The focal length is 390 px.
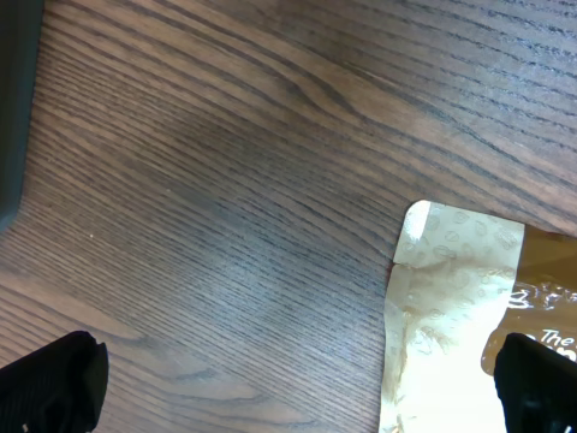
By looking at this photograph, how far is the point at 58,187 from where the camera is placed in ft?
0.613

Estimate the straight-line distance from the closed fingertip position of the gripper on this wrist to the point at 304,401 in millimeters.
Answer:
123

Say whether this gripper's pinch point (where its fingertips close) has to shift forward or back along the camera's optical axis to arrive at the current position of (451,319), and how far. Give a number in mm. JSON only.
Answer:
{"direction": "forward", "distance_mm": 56}

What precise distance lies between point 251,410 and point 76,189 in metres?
0.146

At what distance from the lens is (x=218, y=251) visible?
7.15 inches

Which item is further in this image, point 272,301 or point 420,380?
point 272,301

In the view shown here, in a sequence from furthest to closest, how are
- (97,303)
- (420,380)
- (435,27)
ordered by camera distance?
(97,303) → (420,380) → (435,27)

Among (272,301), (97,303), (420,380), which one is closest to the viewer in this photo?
(420,380)

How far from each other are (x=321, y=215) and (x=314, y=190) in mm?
11

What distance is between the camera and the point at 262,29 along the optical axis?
0.146 metres

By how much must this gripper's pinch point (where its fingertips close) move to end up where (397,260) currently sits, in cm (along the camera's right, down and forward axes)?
(4.6, -1.6, 6.7)

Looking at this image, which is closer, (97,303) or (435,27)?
(435,27)

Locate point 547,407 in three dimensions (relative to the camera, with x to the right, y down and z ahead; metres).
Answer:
(0.051, 0.038, 0.076)

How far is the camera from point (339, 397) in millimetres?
196

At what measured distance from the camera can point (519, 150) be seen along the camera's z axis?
0.468 ft

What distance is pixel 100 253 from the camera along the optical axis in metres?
0.195

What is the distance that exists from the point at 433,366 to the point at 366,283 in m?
0.042

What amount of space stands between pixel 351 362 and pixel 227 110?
12.9 cm

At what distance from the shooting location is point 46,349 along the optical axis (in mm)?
79

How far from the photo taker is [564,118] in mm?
137

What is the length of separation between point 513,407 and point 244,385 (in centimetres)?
14.7

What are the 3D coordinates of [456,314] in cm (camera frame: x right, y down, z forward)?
(6.5, 3.8, 15.1)

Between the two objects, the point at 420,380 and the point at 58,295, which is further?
the point at 58,295

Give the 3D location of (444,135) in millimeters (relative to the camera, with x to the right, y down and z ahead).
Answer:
(58, -30, 146)

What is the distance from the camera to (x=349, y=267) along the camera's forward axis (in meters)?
0.171

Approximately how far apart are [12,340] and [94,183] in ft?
0.411

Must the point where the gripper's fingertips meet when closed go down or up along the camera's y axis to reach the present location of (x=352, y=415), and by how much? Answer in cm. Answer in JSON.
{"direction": "down", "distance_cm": 6.8}
